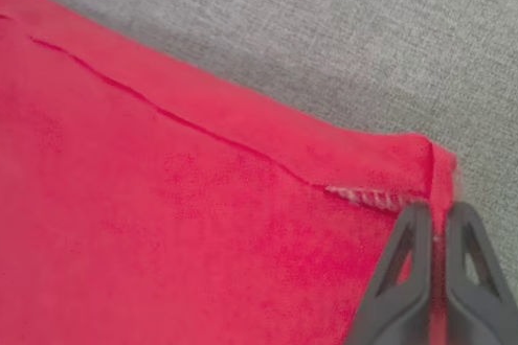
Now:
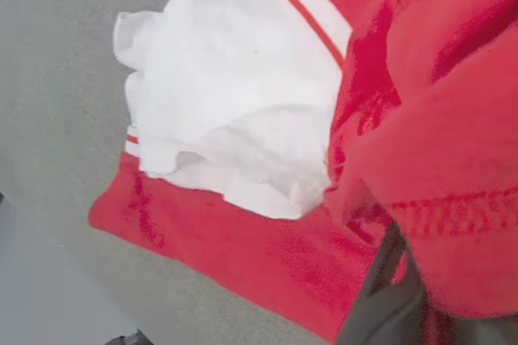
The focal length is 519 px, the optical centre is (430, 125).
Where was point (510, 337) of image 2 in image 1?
on the gripper
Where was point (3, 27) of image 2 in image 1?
out of view
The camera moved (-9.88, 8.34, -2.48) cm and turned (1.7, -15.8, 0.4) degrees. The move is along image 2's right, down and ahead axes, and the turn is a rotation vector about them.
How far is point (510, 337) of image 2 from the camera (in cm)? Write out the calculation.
In image 1: it moves with the camera, so can't triangulate
Depth ≈ 6.8 cm
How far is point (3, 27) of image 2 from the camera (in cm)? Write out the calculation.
In image 1: out of view, so can't triangulate
Depth ≈ 38.4 cm
